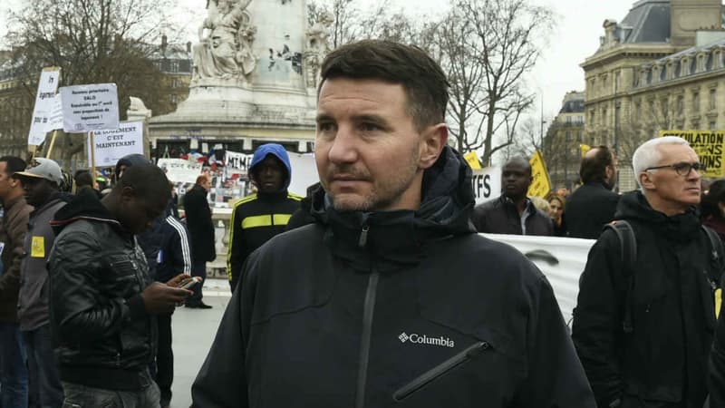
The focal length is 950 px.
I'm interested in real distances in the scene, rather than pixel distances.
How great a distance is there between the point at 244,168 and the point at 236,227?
15.0m

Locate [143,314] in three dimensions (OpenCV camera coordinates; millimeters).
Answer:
(-952, 479, 4125)

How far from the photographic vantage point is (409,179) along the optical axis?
7.20 ft

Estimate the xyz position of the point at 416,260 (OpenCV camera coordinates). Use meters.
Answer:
(0.12, 0.13, 2.12)

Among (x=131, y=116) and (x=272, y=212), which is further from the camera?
(x=131, y=116)

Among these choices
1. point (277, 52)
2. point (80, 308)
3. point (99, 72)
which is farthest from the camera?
point (99, 72)

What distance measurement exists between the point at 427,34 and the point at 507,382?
49060 mm

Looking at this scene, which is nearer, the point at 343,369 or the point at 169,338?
the point at 343,369

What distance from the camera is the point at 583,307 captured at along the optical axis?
3.91m

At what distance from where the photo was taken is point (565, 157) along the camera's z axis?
72.7 metres

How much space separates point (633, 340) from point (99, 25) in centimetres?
4989

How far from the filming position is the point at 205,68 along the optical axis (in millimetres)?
24891

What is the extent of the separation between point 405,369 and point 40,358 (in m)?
4.23

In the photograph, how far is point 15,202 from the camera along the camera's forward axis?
642 cm

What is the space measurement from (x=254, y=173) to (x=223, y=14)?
17810mm

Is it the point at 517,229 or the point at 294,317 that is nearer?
the point at 294,317

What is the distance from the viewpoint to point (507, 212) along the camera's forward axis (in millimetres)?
7129

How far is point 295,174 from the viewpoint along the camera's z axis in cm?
1138

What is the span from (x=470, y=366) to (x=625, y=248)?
2.06m

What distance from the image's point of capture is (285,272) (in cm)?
223

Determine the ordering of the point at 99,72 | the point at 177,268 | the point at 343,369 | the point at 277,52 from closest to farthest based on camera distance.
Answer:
the point at 343,369 < the point at 177,268 < the point at 277,52 < the point at 99,72

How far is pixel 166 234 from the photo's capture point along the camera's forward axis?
734 cm

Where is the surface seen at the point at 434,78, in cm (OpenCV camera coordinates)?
(17, -29, 221)
